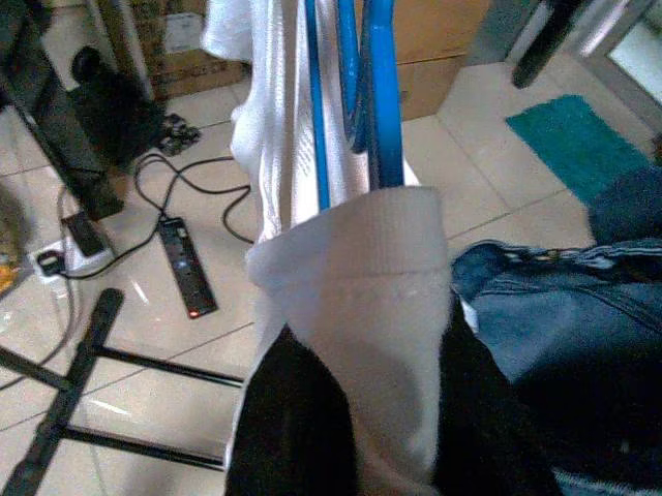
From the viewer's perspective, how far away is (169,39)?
1020 mm

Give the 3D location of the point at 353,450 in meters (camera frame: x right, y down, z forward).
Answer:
(0.003, 0.030, 0.061)

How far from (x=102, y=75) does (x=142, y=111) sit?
121 mm

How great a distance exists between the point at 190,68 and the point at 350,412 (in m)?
1.230

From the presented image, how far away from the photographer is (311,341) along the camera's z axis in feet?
0.211

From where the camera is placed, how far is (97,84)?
998 millimetres

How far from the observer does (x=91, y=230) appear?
870mm

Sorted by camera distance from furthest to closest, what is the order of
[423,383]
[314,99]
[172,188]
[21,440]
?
[172,188], [21,440], [314,99], [423,383]

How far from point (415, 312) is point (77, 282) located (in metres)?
0.998

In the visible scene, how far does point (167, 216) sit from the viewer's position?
3.276ft

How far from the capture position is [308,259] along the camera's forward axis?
0.221ft

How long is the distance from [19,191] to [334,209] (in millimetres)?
1160

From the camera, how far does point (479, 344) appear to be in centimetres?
7.0

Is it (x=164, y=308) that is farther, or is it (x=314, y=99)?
(x=164, y=308)

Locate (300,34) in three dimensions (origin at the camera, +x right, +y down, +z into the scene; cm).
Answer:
(-1.3, -8.2, 16.4)

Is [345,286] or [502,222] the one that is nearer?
[345,286]

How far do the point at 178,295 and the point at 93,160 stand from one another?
333 mm

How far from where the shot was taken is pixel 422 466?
58 millimetres

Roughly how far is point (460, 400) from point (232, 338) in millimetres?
890

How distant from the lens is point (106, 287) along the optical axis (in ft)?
2.940

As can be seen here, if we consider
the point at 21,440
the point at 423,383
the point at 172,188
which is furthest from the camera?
the point at 172,188

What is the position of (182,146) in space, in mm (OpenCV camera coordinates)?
(-397, -256, 1095)
